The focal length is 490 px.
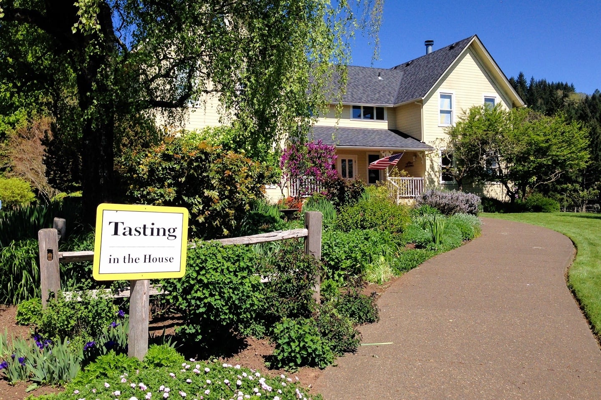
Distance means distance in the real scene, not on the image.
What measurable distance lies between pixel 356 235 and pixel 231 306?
14.4ft

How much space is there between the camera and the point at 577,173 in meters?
32.2

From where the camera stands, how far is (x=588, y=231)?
15273mm

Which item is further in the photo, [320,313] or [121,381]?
[320,313]

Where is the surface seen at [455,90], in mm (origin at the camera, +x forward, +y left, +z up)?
(26094, -8327, 5890)

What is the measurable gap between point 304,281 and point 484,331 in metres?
2.38

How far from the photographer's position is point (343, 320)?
578 centimetres

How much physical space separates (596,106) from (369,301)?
5589cm

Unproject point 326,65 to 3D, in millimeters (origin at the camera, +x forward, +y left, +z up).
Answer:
(8828, -473, 2439)

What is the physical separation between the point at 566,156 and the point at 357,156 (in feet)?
34.1

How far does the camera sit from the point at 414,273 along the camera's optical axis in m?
9.03

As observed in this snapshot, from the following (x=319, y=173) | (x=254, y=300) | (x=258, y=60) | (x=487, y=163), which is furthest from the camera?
(x=487, y=163)

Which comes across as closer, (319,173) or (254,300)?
(254,300)

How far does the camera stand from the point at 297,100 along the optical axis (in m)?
8.41

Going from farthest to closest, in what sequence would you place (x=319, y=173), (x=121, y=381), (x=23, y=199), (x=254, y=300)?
(x=23, y=199)
(x=319, y=173)
(x=254, y=300)
(x=121, y=381)

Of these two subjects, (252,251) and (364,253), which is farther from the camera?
(364,253)

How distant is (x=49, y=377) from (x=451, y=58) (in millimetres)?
25471

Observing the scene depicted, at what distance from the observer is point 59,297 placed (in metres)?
5.15

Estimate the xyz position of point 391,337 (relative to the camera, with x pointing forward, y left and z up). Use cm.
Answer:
(584, -109, -165)

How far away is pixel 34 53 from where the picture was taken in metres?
10.4

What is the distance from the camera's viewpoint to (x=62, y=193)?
17422 millimetres

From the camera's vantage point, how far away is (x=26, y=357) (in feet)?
14.3

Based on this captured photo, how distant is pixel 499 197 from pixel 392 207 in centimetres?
1820
